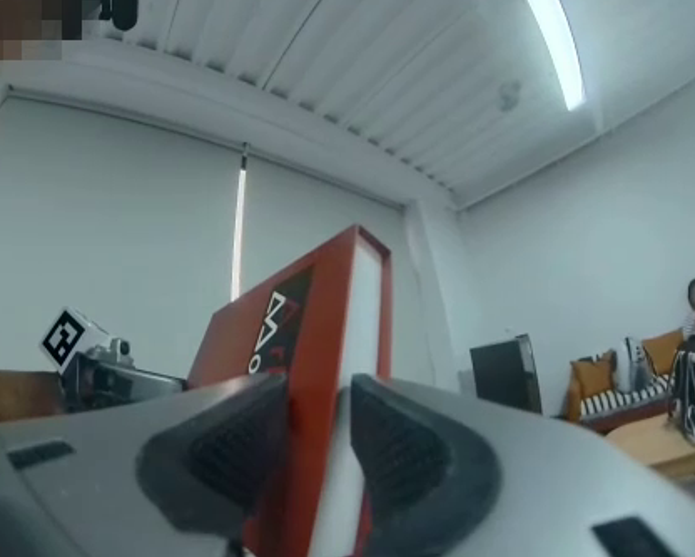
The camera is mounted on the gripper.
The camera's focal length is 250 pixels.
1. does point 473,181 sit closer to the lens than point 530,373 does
no
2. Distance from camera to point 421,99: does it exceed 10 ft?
no
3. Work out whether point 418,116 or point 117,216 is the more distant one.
point 418,116
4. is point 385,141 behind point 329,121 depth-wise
yes
